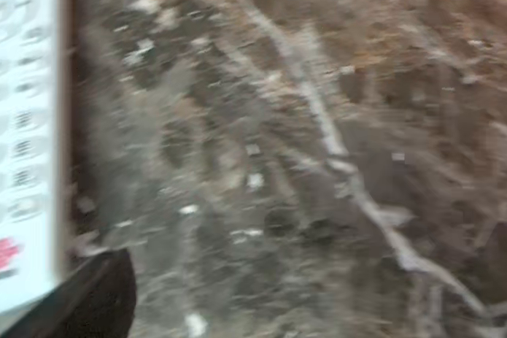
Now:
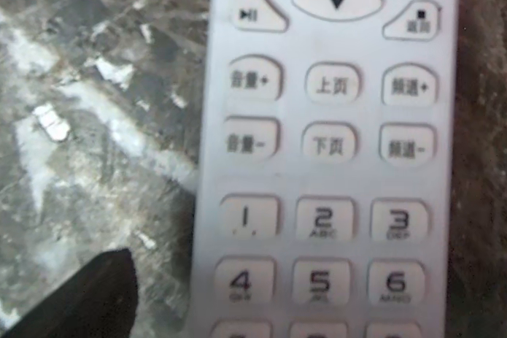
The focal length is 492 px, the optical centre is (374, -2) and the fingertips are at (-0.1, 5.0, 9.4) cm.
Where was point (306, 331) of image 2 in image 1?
out of view
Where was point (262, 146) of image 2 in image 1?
out of view
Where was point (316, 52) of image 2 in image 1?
out of view
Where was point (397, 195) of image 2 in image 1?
[27, 108]
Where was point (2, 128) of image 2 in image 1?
out of view
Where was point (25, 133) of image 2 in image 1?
out of view
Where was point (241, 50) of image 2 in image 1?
out of view
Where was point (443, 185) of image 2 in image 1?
[57, 104]
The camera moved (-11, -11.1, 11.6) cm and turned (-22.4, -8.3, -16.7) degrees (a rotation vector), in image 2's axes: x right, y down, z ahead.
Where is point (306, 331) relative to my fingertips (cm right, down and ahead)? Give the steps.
Same point in image 1: out of view, so can't triangulate
Depth: about 9.6 cm
Right of the camera: about -1.3 cm
Down from the camera: about 6.1 cm
From the fingertips = (right, down, depth) - fingertips = (-1.3, 6.1, 9.6) - (-0.1, 5.0, 9.4) = (-1.2, 1.1, 0.2) cm
Between the fingers? maybe
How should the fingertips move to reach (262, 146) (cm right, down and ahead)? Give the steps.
Same point in image 1: out of view, so can't triangulate
Depth: about 9.7 cm
Right of the camera: about -2.2 cm
Down from the camera: about 2.7 cm
From the fingertips = (right, down, depth) - fingertips = (-2.2, 2.7, 9.7) - (-0.1, 5.0, 9.4) = (-2.1, -2.3, 0.3) cm
Between the fingers? no
